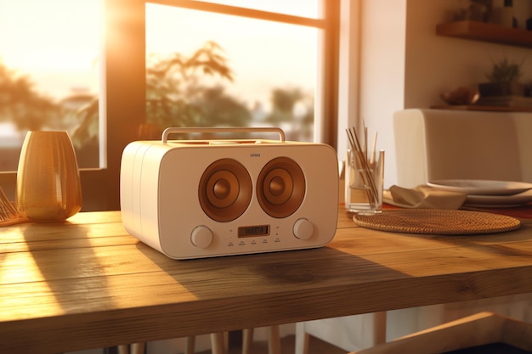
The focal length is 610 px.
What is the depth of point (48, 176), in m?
1.169
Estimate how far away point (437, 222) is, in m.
1.184
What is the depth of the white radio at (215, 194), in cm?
88.6
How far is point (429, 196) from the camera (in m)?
1.485
